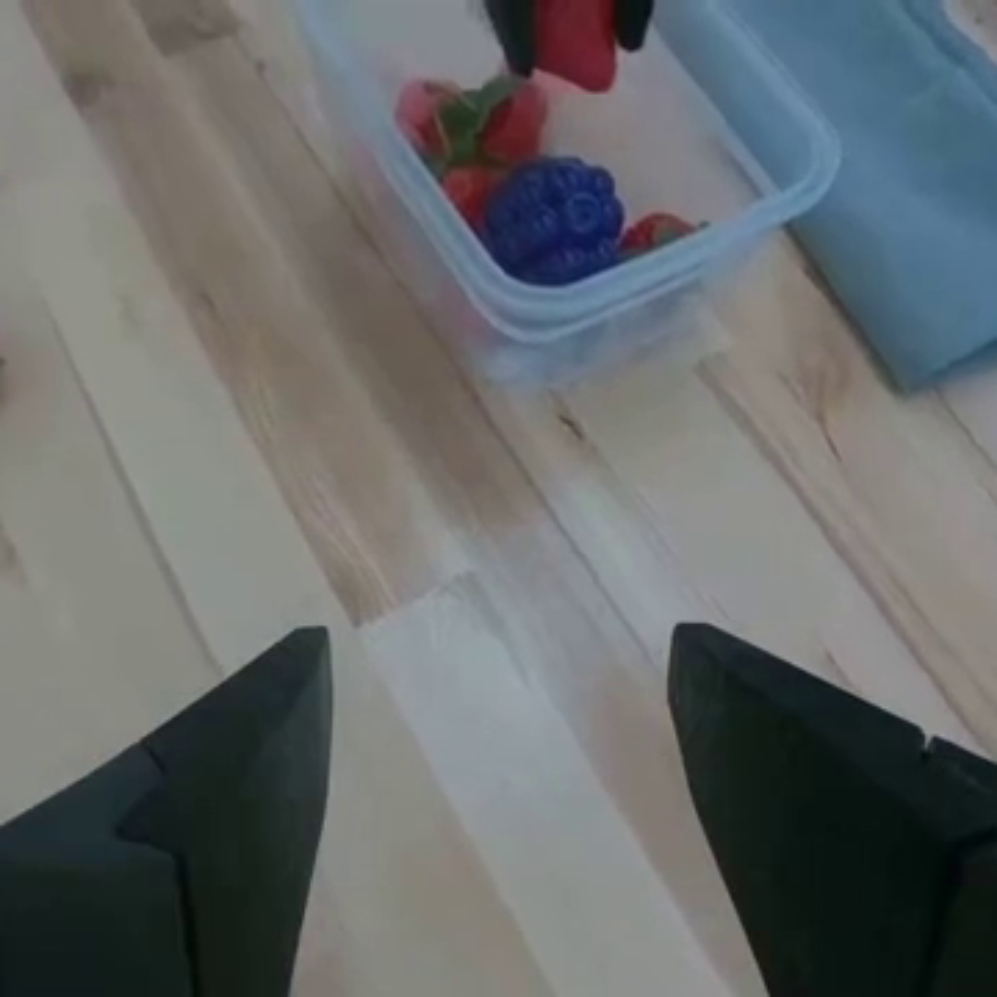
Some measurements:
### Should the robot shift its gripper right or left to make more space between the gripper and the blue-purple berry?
Left

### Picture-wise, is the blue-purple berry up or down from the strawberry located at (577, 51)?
Down

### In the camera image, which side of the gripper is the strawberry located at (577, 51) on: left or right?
Right

